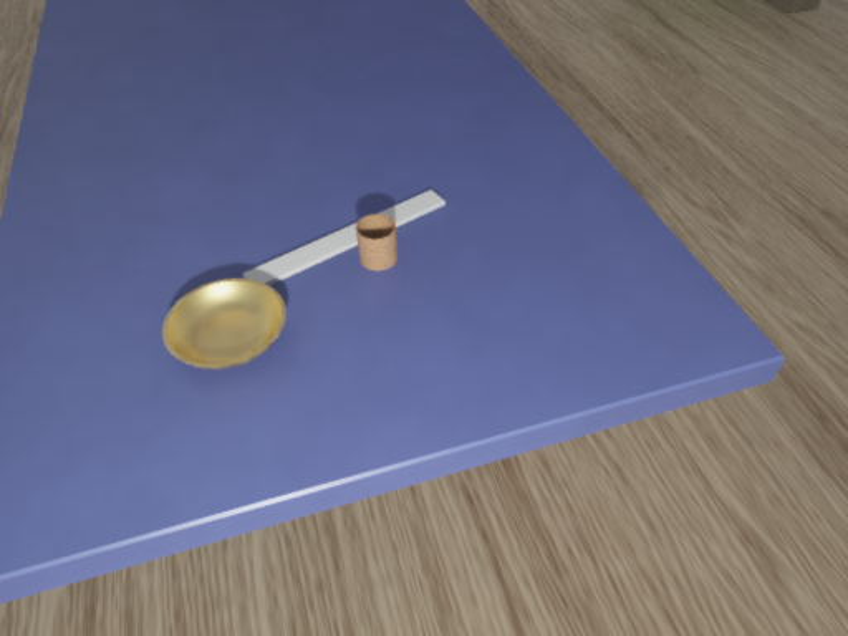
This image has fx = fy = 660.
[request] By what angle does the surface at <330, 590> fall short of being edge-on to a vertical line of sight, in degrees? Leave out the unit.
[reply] 90
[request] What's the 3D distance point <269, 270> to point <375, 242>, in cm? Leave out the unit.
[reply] 9.0
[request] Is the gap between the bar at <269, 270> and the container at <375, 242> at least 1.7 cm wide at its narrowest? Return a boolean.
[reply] false
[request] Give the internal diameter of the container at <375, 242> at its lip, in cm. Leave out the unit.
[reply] 3.0
